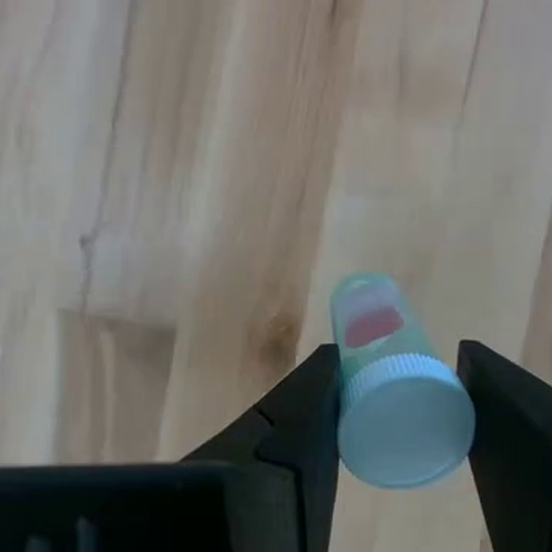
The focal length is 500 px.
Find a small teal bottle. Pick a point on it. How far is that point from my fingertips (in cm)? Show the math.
Where the fingertips would meet: at (396, 367), depth: about 11.0 cm
Small teal bottle: at (408, 408), depth: about 8.8 cm
Forward = object depth - fingertip depth = 8.8 - 11.0 = -2.2 cm
Right of the fingertips: about 0.0 cm
Down from the fingertips: about 0.4 cm
Straight-line distance = sqrt(forward^2 + right^2 + down^2) = sqrt((-2.2)^2 + 0.0^2 + 0.4^2) = 2.2 cm
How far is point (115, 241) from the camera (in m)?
0.172
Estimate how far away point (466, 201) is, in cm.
18.9
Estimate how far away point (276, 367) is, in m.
0.184
